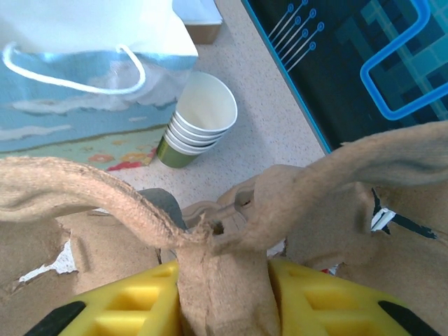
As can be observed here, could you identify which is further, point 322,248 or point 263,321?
point 322,248

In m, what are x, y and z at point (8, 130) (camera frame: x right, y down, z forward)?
(-0.201, -0.037, 0.251)

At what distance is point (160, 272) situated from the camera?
7.9 cm

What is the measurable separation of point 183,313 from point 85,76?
21.4 centimetres

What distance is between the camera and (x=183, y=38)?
0.244m

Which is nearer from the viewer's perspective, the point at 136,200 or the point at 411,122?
the point at 136,200

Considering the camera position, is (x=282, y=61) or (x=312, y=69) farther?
(x=282, y=61)

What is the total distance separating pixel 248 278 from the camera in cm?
6.5

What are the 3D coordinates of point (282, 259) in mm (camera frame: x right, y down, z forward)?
(19, 29, 87)

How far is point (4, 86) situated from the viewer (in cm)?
20.2

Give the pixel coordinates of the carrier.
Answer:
[224,231]

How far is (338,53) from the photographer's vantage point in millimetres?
592

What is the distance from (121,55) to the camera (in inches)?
8.51

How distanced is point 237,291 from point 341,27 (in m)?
0.650

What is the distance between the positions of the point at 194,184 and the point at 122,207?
430 mm

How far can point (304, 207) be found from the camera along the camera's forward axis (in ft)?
0.207

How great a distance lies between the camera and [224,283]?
0.063m

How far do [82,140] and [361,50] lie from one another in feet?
1.787
